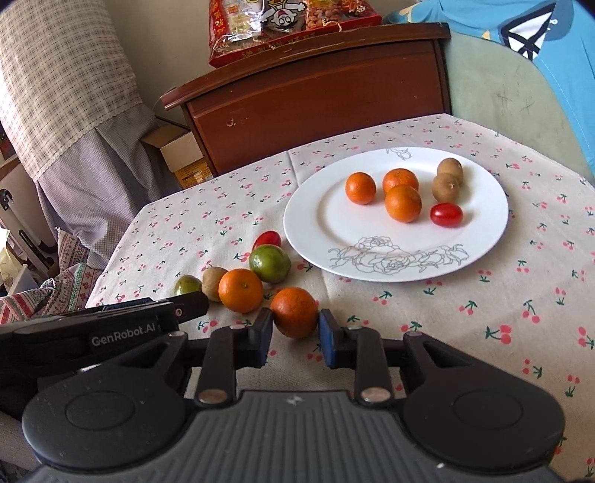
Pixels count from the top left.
Tell me if the green fruit @ (269, 262) would slide into a 1.9 cm opening without touching the sides. Reply YES or NO.
Answer: NO.
What is the depth value of the white plate @ (352, 240)? (in centimeters)
Answer: 21.7 cm.
Which one is more in the foreground, the red tomato @ (447, 215) or the cherry tomato @ (271, 235)?
Answer: The red tomato.
